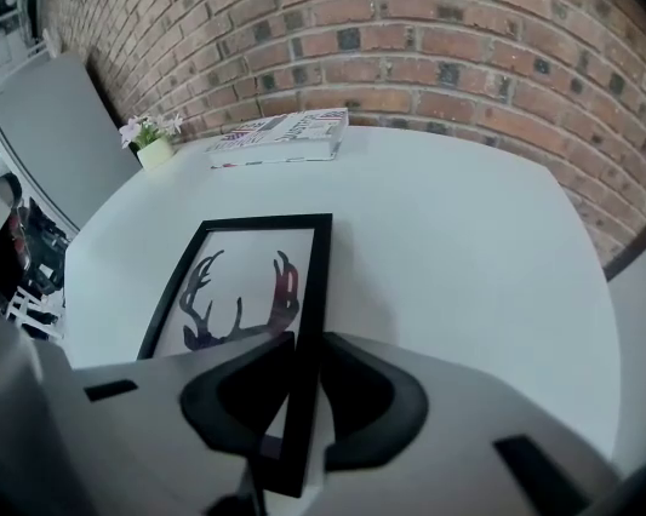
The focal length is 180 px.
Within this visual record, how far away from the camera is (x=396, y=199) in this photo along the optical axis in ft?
0.65

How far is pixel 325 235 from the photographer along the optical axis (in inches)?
6.65

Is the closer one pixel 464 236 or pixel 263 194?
pixel 464 236

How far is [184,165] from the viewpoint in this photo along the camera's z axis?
1.194 ft

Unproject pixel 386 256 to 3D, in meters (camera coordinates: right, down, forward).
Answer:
(0.057, -0.001, 0.162)

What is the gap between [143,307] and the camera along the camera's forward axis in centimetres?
15.4

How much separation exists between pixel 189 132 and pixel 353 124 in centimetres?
60.9

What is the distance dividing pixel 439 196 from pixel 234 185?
0.963 ft

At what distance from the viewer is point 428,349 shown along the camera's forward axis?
117mm

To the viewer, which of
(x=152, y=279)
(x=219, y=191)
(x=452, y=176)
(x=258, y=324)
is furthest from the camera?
(x=219, y=191)

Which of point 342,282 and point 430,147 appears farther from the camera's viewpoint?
point 430,147

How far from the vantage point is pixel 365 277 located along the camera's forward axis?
0.502 feet

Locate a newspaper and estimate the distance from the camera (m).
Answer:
(280, 133), 0.265 m

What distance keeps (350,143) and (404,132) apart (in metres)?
0.12

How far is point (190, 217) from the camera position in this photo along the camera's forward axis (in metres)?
0.23

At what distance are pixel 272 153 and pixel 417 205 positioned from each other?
9.13 inches

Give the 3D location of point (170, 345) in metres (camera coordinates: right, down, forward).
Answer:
(-0.133, 0.081, 0.123)

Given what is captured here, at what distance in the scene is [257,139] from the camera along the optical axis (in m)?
0.27
